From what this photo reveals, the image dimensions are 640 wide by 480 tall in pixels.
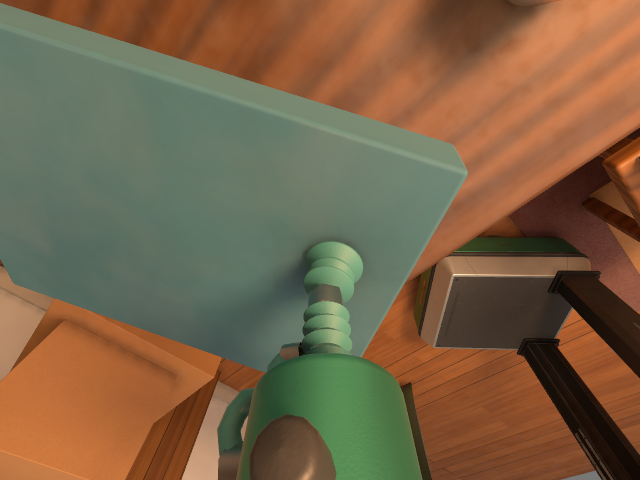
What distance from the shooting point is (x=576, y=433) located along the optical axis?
0.955 meters

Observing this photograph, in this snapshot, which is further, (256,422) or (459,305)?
(459,305)

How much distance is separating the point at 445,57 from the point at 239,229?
0.287 metres

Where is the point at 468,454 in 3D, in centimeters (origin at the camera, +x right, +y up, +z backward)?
(114.4, -165.2, -225.7)

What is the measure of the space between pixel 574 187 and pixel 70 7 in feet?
4.772

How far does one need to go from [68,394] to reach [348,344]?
0.982m

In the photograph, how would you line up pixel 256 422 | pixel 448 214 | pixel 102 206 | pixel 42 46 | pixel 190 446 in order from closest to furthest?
1. pixel 256 422
2. pixel 42 46
3. pixel 102 206
4. pixel 448 214
5. pixel 190 446

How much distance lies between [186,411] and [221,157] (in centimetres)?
186.5

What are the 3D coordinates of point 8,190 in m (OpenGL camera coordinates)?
(-0.156, 0.025, -0.146)

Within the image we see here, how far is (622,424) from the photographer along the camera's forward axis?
1.943m

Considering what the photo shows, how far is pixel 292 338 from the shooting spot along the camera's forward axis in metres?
0.163

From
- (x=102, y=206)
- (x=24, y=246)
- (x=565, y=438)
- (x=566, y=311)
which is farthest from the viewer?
(x=565, y=438)

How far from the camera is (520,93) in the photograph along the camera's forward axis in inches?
11.92

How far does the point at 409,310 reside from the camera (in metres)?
1.499

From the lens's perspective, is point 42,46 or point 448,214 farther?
point 448,214

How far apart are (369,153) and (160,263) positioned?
120 mm

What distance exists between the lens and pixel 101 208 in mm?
139

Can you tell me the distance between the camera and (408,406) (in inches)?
65.91

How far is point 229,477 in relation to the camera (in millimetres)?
68

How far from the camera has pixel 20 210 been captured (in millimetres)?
153

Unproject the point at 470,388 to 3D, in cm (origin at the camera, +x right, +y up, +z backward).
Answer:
(93.4, -92.1, -181.8)

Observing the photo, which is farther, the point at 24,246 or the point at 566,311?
the point at 566,311

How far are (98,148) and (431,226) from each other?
0.448 ft
